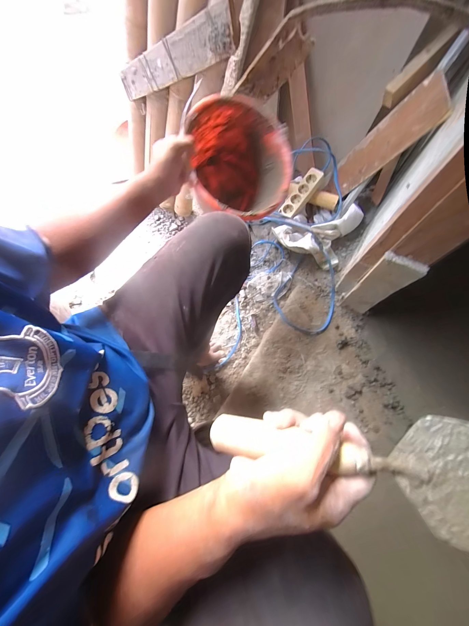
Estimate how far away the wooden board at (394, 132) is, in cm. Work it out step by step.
Endpoints: (340, 187), (447, 87)
True size ≈ 45.6 cm
Apparent size = √((447 − 340)² + (187 − 87)²) = 146 px
Focal length ≈ 240 px
Depth = focal length × true size / apparent size = 240 × 45.6 / 146 = 75.0 cm
